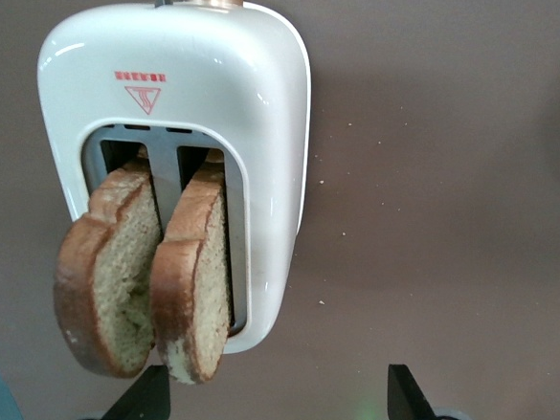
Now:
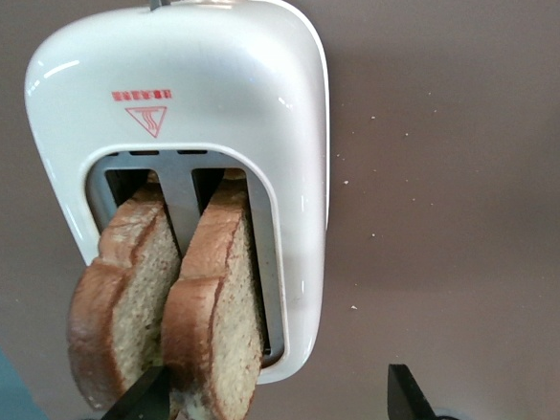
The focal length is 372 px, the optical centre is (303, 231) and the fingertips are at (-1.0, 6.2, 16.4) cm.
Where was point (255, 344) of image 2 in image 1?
[224, 313]
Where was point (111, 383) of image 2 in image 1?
[88, 319]
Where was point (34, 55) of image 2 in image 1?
[49, 36]
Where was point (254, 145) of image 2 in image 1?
[232, 130]
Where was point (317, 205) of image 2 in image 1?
[286, 190]
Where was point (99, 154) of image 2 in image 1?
[97, 124]
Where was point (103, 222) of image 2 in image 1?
[94, 186]
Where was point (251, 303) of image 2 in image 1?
[223, 274]
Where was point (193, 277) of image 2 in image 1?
[176, 239]
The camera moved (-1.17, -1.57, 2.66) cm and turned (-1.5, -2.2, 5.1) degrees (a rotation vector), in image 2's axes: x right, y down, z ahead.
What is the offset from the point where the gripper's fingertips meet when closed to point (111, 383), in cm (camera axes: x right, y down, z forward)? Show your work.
In image 1: (88, 319)
Lens distortion: small
Without the rotation = (88, 319) rotated by (1.5, 2.2, -5.1) degrees = (116, 325)
Shift in y = 325 - 383 = -58 px
Pixels from centre = 325 - 231 = 94 px
Depth = (focal length * move down - pixels from centre * move ahead) / shift = (372 * (-1.57) - 94 * 2.66) / (-58) = (-584.04 - 250.04) / (-58) = -834.08 / (-58) = 14.4 cm
Right of the camera = (x - centre x) * depth / focal length = (111 - 303) * 14.4 / 372 = -7.4 cm
Down from the camera = (y - centre y) * depth / focal length = (383 - 231) * 14.4 / 372 = 5.9 cm
From the fingertips = (right, down, depth) - fingertips = (-7.4, 5.9, 14.4) - (-1.0, 6.2, 16.4) = (-6.4, -0.3, -2.0) cm
Is that point where the fingertips would close? no
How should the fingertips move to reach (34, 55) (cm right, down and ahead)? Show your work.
In image 1: (49, 36)
Lens distortion: small
Without the rotation = (49, 36) rotated by (1.5, 2.2, -5.1) degrees = (50, 51)
Shift in x = 50 - 34 = 16 px
Pixels from centre = 50 - 303 = -253 px
Depth = (focal length * move right - pixels from centre * move ahead) / shift = (372 * (-1.17) - (-253) * 2.66) / 16 = (-435.24 - (-672.98)) / 16 = 237.74 / 16 = 14.9 cm
Right of the camera = (x - centre x) * depth / focal length = (34 - 303) * 14.9 / 372 = -10.8 cm
Down from the camera = (y - centre y) * depth / focal length = (55 - 231) * 14.9 / 372 = -7.0 cm
From the fingertips = (right, down, depth) - fingertips = (-10.8, -7.0, 14.9) - (-1.0, 6.2, 16.4) = (-9.8, -13.2, -1.5) cm
Is that point where the fingertips would close? no
